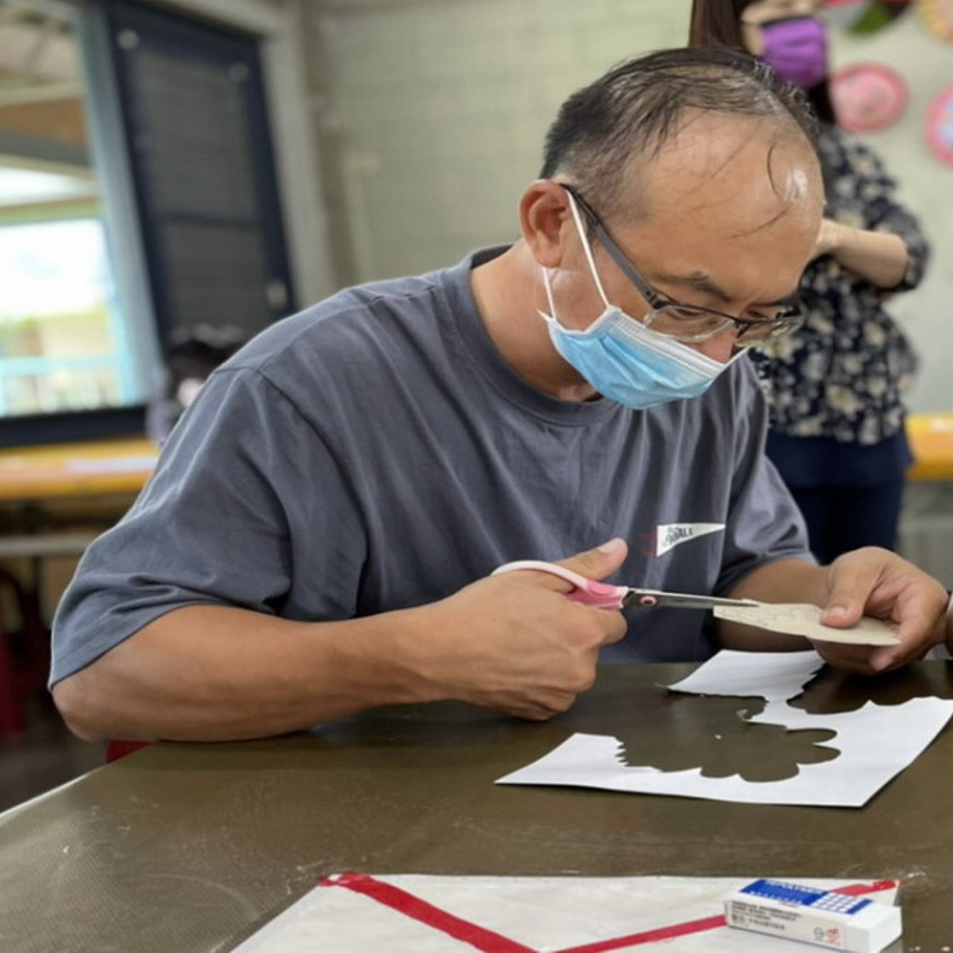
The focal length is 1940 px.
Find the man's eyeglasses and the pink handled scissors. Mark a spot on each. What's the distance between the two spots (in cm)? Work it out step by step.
Man's eyeglasses: pixel (681, 312), depth ≈ 121.9 cm
Pink handled scissors: pixel (619, 593), depth ≈ 116.6 cm
Gap in the image plane ≈ 17.8 cm
Depth gap = 121.9 − 116.6 = 5.3 cm
Distance = √(gap in the image plane² + depth gap²) = √(17.8² + 5.3²) = 18.6 cm
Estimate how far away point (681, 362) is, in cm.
125.2
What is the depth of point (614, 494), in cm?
134.0
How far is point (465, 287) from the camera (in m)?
1.30
